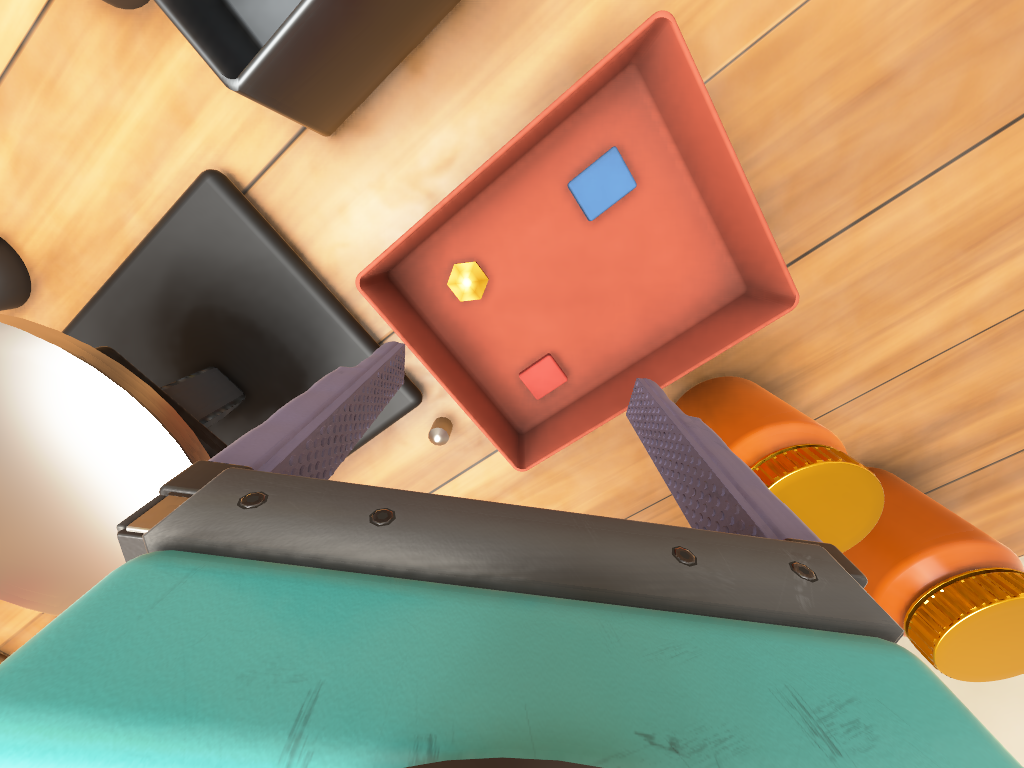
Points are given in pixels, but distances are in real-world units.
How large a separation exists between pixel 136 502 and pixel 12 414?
6.1 centimetres

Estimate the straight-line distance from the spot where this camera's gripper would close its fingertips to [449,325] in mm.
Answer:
112

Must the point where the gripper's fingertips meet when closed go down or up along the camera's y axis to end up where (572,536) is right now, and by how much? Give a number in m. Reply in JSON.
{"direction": "down", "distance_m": 0.032}

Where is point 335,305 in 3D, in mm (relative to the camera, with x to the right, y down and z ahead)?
(-135, -60, 281)

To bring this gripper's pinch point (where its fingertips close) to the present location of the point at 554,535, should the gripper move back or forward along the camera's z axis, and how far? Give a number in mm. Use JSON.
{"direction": "back", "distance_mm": 137}

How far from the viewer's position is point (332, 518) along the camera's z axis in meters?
0.067

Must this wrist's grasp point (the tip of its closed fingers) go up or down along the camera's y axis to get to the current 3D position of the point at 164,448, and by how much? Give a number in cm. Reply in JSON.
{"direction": "down", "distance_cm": 3.2}

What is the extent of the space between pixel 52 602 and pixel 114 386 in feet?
0.520

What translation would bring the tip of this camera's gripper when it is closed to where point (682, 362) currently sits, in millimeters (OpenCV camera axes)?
(116, -13, 50)

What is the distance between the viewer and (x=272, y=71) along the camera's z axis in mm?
173

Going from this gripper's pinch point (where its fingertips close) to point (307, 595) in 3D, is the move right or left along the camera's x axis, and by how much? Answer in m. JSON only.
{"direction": "left", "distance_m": 0.033}

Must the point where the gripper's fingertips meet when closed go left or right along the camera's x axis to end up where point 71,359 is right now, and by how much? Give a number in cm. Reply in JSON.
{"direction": "left", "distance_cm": 19.1}

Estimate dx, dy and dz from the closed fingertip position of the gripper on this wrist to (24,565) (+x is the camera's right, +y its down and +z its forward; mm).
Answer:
(-267, 100, -10)

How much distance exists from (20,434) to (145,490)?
55mm

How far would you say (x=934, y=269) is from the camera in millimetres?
277

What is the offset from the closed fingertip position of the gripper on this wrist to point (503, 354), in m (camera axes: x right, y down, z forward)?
(-0.011, -0.022, 0.096)

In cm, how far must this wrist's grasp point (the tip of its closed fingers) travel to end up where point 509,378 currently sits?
10.4

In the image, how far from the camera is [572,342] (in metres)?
0.299

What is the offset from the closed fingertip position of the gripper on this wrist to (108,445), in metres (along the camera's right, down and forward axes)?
(-0.189, 0.030, -0.040)

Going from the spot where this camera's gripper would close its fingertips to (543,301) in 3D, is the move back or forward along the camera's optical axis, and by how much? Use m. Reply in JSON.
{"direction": "forward", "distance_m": 0.079}
